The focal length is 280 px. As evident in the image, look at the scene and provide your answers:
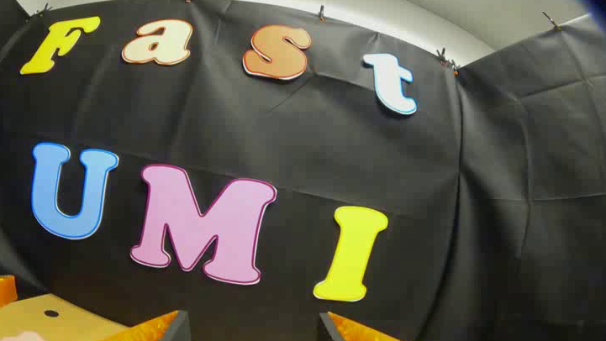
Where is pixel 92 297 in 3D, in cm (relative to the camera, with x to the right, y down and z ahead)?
(-66.4, 46.2, 57.1)

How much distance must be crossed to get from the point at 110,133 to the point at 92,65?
336 mm

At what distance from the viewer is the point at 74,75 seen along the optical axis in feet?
2.099

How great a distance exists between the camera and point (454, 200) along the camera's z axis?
0.786 meters

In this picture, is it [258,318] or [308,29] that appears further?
[308,29]

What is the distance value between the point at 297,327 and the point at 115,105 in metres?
0.942

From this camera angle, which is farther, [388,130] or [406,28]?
[406,28]

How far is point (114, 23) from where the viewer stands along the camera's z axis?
0.706 m

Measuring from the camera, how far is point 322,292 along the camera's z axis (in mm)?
662

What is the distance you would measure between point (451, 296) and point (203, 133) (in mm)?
937

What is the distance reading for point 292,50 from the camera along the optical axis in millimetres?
814

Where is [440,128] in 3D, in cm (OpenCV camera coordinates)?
(47.8, -16.8, 83.6)

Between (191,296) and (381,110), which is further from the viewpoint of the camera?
(381,110)

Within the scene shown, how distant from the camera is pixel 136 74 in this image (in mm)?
693

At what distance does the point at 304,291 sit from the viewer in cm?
66.1

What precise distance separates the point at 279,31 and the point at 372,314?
1.081 m

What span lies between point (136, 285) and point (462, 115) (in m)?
1.286

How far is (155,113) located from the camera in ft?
2.234

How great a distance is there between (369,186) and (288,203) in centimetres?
23.4

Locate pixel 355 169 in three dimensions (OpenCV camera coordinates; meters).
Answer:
(0.149, -0.006, 0.743)

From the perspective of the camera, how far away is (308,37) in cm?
84.8
